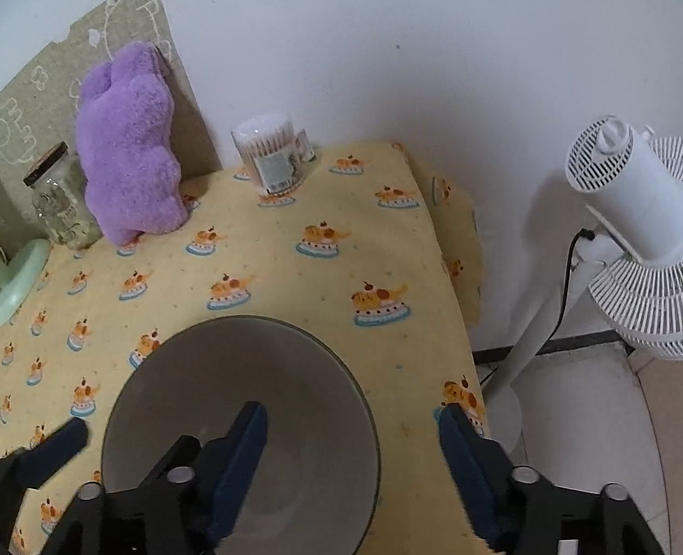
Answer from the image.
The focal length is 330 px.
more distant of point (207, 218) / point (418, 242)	Point (207, 218)
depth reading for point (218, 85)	12.3 in
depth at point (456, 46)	11.2 in
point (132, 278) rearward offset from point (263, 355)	5.8 in
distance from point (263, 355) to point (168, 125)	11.2 in
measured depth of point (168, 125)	11.3 in
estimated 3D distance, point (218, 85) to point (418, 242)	11.1 in
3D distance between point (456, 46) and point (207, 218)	12.7 in
